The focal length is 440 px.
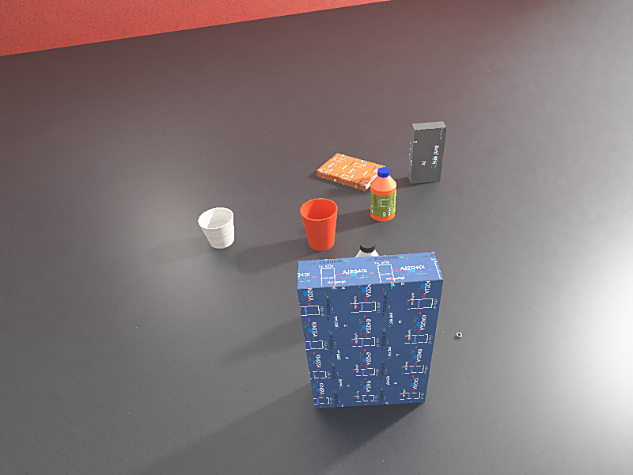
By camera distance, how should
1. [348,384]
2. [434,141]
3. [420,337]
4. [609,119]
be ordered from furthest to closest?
[609,119] → [434,141] → [348,384] → [420,337]

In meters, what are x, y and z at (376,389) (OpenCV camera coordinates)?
(0.101, 0.256, 0.751)

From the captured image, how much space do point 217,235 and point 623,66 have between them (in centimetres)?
186.1

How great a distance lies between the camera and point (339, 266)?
620 millimetres

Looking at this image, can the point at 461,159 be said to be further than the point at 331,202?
Yes

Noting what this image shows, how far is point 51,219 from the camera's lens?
1.308 m

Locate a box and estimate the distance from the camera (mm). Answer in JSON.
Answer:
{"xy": [426, 152], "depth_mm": 1247}

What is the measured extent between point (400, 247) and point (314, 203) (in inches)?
9.44

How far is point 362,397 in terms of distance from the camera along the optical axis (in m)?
0.766

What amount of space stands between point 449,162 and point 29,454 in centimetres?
125.7

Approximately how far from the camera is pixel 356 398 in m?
0.769

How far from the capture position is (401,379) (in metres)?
0.734

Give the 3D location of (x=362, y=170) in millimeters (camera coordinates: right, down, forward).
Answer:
(141, -203, 1350)

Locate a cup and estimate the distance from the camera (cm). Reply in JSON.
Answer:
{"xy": [320, 228], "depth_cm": 105.3}

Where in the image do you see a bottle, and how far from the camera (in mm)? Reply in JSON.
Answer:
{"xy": [383, 195], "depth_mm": 1132}

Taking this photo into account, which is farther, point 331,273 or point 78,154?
point 78,154

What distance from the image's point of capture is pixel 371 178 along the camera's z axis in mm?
1312

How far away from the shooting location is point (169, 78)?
2.179 meters

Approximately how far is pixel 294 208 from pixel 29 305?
0.692 metres

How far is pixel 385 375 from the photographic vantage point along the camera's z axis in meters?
0.726
